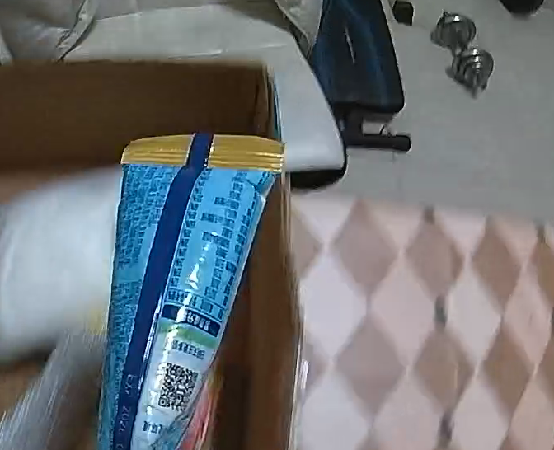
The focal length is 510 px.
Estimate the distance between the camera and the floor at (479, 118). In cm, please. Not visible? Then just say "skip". 147.8 cm
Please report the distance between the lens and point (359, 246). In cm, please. 38.1 cm
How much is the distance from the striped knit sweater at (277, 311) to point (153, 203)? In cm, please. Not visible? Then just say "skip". skip
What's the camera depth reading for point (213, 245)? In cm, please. 10.6 cm
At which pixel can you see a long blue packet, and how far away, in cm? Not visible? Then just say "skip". (179, 307), 10.2 cm
